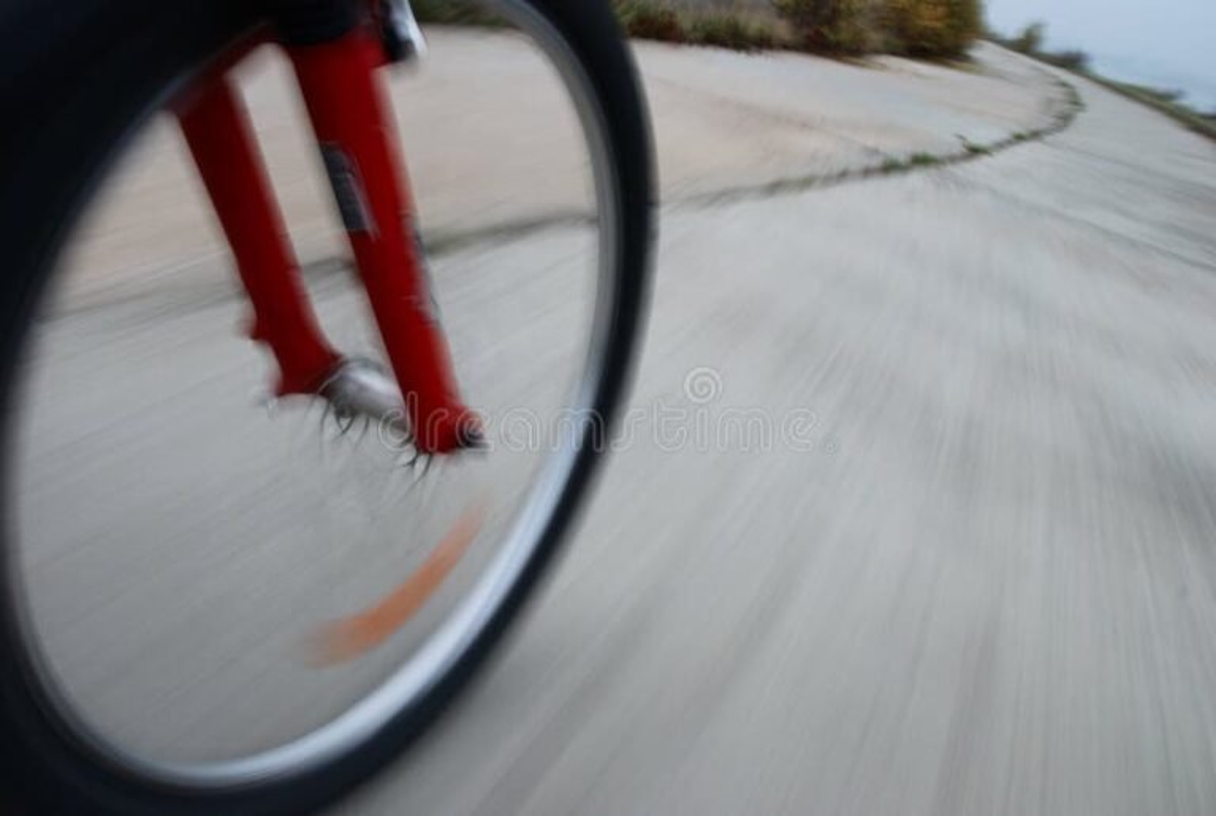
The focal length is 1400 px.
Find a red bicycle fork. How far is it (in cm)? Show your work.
Pixel: (363, 219)
Edge pixels: (287, 48), (426, 450)
Span in pixels = √((426 − 287)² + (450 − 48)²) = 425 px
True span ≈ 25.8 cm
Depth = focal length × true span ÷ span in pixels = 1400 × 25.8 ÷ 425 = 85.0 cm
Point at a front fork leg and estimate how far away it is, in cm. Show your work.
Pixel: (382, 228)
Edge pixels: (328, 41), (448, 450)
Span in pixels = √((448 − 328)² + (450 − 41)²) = 426 px
True span ≈ 25.3 cm
Depth = focal length × true span ÷ span in pixels = 1400 × 25.3 ÷ 426 = 83.1 cm
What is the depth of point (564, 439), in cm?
108.0
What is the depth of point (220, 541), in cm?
110.1
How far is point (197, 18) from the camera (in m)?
0.67
